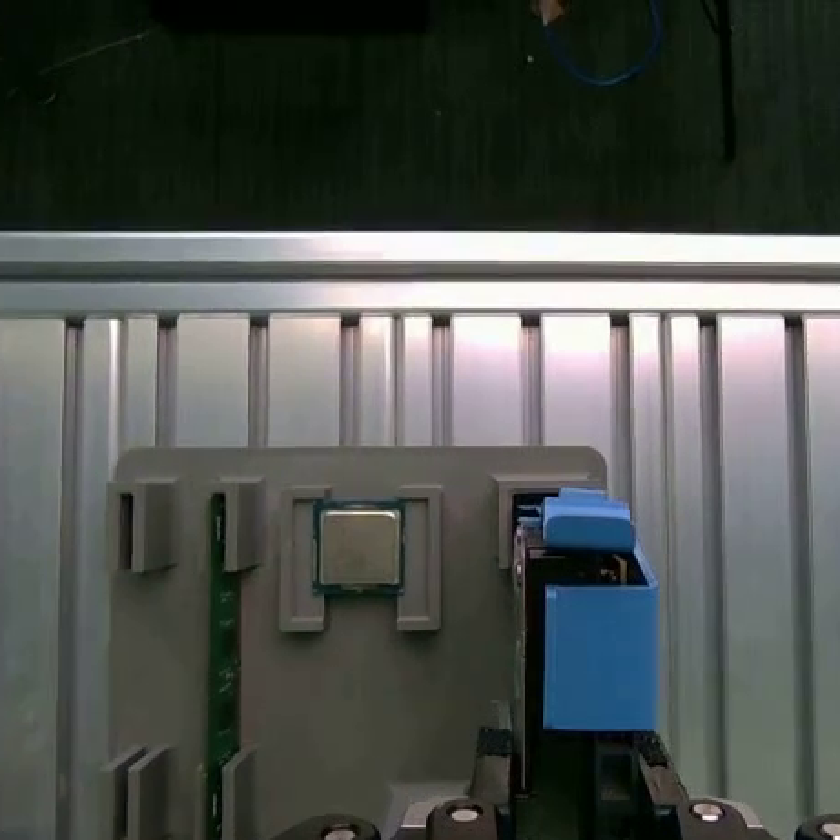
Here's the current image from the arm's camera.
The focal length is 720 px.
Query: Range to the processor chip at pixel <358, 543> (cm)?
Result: Somewhere near 28.9 centimeters.
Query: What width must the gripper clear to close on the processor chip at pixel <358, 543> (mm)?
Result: Maybe 34 millimeters.
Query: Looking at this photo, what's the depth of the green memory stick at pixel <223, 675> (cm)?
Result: Estimated at 28.2 centimeters.
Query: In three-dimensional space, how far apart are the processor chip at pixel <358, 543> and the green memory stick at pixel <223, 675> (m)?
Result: 0.073 meters or so.
